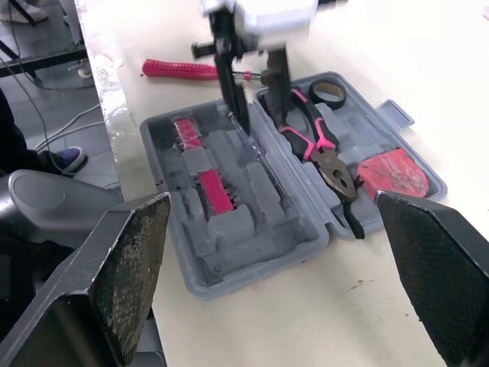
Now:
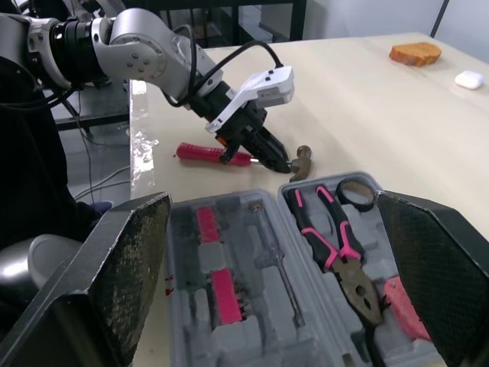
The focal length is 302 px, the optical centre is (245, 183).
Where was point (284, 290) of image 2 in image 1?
[269, 182]
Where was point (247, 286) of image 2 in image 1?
[234, 183]
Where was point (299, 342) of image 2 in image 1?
[287, 221]
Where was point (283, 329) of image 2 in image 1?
[271, 212]
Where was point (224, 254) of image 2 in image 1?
[208, 157]
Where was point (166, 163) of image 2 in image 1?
[134, 82]
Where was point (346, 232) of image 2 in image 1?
[321, 126]
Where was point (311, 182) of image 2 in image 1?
hidden
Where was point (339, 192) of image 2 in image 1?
[312, 93]
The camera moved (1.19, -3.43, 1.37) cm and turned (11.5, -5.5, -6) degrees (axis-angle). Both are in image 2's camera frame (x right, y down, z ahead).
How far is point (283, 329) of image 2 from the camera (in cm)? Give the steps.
Match in image 1: (271, 212)
Lens distortion: small
Without the rotation = (271, 212) rotated by (-11.5, 5.5, 6) degrees = (296, 280)
Disparity in y = 280 - 329 = -49 px
Pixels from centre = 280 - 183 = 97 px
Depth = (focal length * move down - pixels from centre * move ahead) / disparity = (302 * (-3.43) - 97 * 1.37) / (-49) = (-1035.86 - 132.89) / (-49) = -1168.75 / (-49) = 23.9 cm
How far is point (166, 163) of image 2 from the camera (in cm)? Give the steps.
Match in image 1: (134, 82)
Lens distortion: small
Without the rotation = (134, 82) rotated by (-11.5, 5.5, 6) degrees = (177, 139)
Disparity in y = 139 - 163 = -24 px
Pixels from centre = 139 - 183 = -44 px
Depth = (focal length * move down - pixels from centre * move ahead) / disparity = (302 * (-3.43) - (-44) * 1.37) / (-24) = (-1035.86 - (-60.28)) / (-24) = -975.58 / (-24) = 40.6 cm
